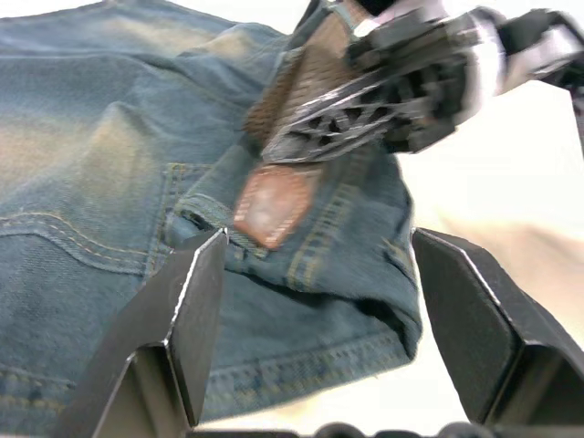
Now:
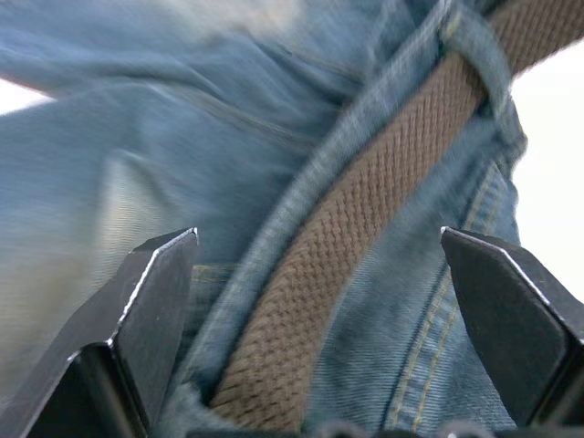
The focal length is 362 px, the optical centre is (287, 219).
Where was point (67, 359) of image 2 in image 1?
on the gripper
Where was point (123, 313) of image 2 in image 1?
on the gripper
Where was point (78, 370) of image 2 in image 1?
on the gripper
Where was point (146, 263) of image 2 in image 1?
on the gripper
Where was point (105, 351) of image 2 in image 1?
on the gripper
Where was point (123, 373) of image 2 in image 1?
on the gripper
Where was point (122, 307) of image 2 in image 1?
on the gripper
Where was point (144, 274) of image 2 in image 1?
on the gripper
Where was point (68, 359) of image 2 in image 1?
on the gripper
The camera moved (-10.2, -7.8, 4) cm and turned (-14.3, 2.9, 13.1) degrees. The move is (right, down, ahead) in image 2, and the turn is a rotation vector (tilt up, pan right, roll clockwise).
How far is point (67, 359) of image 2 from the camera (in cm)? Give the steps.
Match in image 1: it moves with the camera, so can't triangulate
Depth ≈ 5.5 cm
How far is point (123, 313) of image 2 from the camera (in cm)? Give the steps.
Match in image 1: it moves with the camera, so can't triangulate
Depth ≈ 6.1 cm
